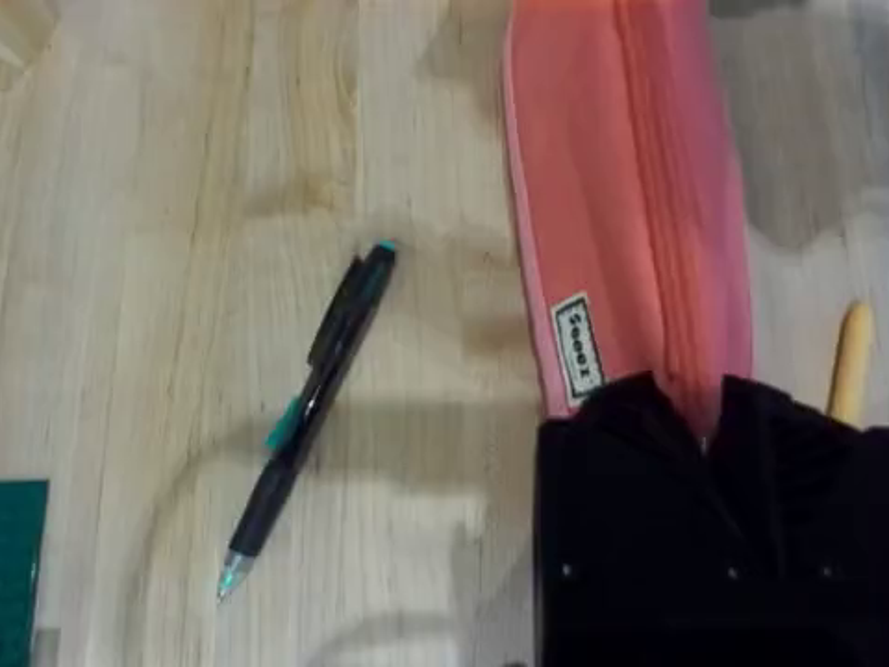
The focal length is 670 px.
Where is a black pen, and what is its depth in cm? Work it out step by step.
Location: (306, 417)
Edges: (218, 594), (385, 241)
Span in the image = √((385 - 218)² + (594 - 241)²) = 391 px
True span ≈ 14.7 cm
Distance = focal length × true span / span in the image = 670 × 14.7 / 391 = 25.2 cm
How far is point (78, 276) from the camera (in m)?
0.271
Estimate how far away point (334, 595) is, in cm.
25.1
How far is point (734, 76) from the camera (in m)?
0.309
